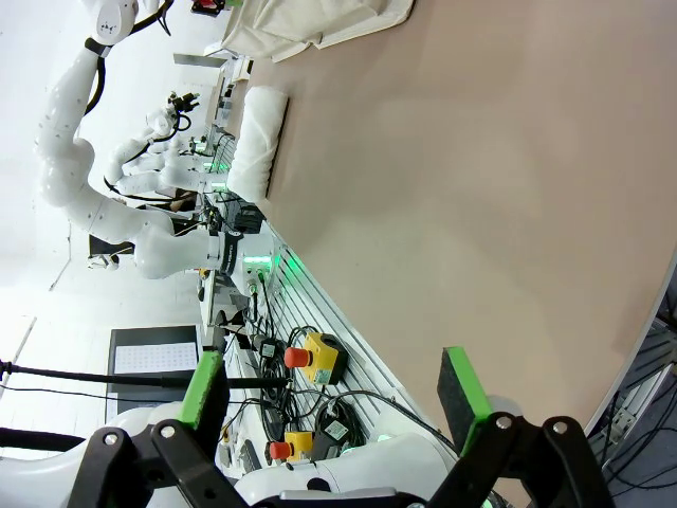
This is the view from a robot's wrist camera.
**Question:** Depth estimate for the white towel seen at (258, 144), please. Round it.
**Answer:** 67 centimeters

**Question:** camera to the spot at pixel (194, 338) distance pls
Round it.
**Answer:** 137 centimeters

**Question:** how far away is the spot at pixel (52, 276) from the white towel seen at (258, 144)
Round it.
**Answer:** 487 centimeters

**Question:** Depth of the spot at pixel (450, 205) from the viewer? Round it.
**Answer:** 28 centimeters

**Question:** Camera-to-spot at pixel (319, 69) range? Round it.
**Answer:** 55 centimeters

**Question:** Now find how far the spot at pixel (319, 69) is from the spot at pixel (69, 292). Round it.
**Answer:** 465 centimeters

